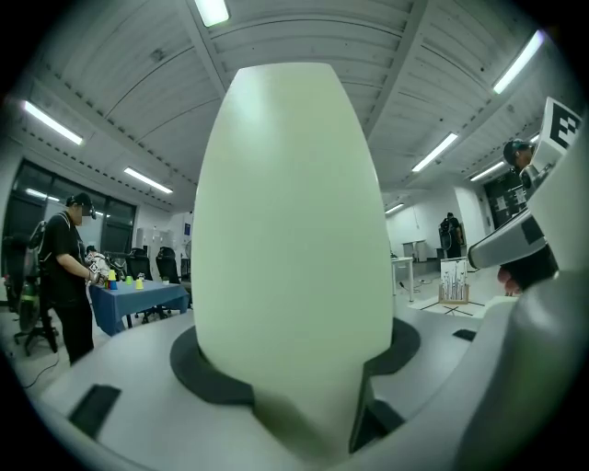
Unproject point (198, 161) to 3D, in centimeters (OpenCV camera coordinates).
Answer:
(-195.2, -140.4, 226.2)

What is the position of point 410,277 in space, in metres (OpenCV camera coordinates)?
(1.944, 0.776, 1.919)

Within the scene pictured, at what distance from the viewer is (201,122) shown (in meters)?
1.47

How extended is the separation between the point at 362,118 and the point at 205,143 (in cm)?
255.2

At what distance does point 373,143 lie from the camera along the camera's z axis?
2190mm

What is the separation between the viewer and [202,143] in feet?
6.15

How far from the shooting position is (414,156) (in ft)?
7.84

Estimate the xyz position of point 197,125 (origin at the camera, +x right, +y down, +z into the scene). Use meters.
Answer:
(-1.460, -1.571, 1.493)

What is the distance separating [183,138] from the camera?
1635mm

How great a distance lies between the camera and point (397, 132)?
1821mm

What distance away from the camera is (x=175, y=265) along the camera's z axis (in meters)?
1.42

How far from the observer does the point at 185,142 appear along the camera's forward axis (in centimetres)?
172.0

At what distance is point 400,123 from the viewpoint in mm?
1630
